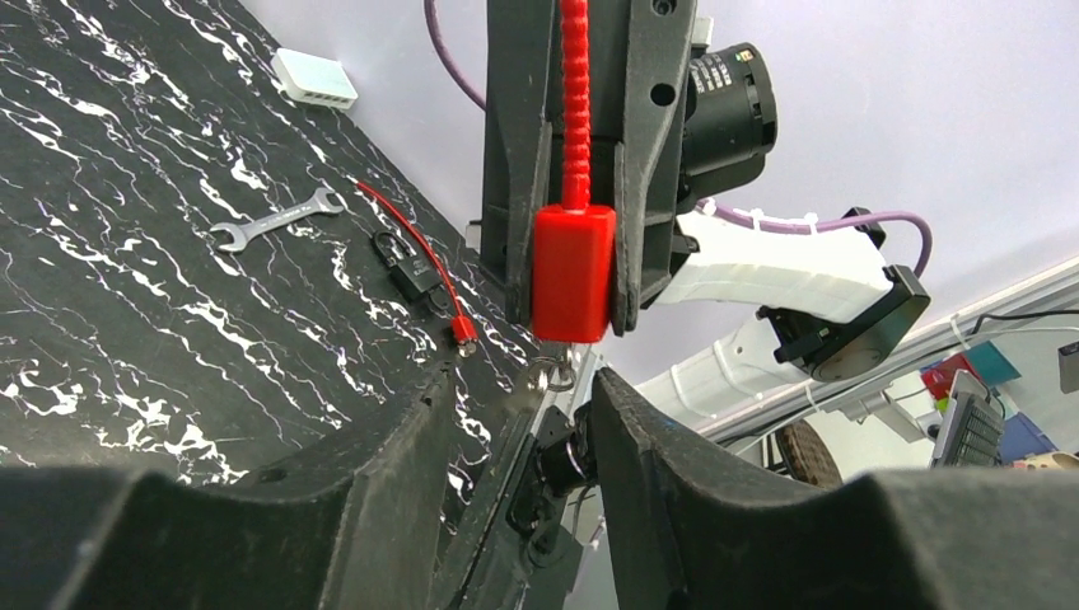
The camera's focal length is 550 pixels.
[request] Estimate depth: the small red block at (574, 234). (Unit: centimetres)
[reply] 12.6cm
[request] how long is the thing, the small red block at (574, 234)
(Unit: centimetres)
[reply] 3.1cm
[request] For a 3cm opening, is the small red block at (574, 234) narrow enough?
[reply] Yep
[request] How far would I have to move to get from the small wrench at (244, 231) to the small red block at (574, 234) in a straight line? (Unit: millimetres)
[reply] 524mm
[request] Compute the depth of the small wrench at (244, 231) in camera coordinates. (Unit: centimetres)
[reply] 55.2cm
